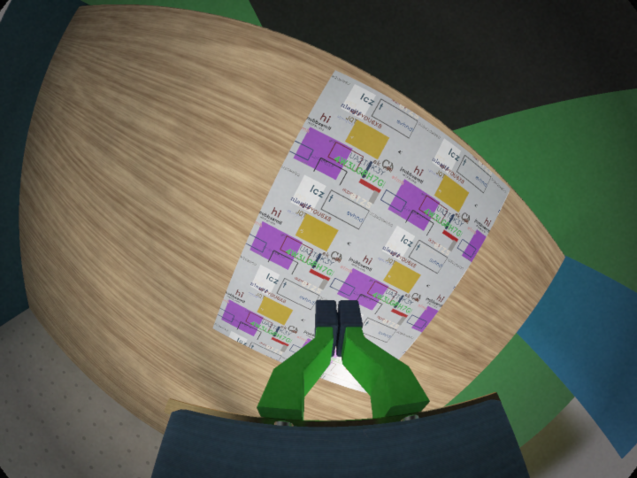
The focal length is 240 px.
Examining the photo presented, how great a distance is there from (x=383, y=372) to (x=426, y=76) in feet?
2.74

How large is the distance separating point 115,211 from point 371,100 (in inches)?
12.06

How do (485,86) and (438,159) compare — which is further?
(485,86)

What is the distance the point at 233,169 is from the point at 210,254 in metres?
0.09

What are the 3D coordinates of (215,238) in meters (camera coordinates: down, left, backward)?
(0.000, 0.101, -0.224)

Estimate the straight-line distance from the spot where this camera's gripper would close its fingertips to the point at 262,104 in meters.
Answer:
0.19

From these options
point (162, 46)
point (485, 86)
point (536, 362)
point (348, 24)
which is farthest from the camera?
point (536, 362)

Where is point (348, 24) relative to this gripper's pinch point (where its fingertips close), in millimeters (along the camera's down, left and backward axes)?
(-686, -82, -430)

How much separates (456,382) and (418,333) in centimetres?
13.0

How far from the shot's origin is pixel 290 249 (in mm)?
223

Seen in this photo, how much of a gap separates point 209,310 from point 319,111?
23.2 centimetres

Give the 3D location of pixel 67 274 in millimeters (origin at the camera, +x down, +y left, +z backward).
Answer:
(62, 432, -256)

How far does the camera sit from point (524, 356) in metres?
1.28

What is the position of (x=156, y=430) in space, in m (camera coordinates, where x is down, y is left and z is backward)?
(0.455, 0.385, -0.357)

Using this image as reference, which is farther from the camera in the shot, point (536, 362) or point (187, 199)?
point (536, 362)

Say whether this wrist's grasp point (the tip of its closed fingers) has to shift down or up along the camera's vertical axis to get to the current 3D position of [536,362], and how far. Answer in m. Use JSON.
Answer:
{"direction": "down", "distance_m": 1.030}

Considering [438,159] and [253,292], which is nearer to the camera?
[438,159]

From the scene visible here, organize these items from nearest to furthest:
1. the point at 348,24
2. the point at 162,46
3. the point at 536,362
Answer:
1. the point at 162,46
2. the point at 348,24
3. the point at 536,362

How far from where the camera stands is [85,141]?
0.20 metres

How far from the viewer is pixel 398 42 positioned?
50.6 centimetres

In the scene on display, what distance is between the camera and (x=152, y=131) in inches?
7.77

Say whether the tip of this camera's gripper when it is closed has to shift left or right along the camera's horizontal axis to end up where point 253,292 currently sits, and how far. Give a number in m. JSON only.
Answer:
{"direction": "left", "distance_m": 0.073}

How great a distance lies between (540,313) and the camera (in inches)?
36.24

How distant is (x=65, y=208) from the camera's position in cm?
22.5

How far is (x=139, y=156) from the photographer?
20.4cm

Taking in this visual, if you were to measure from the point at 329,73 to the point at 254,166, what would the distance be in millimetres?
108

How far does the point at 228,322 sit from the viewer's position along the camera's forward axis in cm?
24.8
